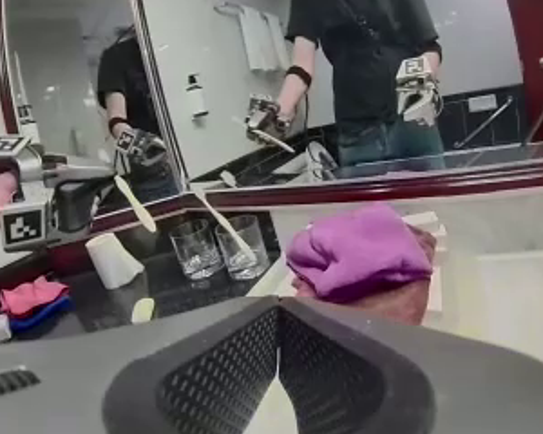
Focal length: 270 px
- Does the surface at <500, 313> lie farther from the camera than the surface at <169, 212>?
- Nope.
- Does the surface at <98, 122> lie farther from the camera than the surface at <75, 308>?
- Yep.
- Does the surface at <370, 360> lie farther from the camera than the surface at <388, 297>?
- Nope.
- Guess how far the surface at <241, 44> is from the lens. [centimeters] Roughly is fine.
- Approximately 124cm.
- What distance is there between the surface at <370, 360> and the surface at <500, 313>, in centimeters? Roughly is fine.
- Approximately 30cm.
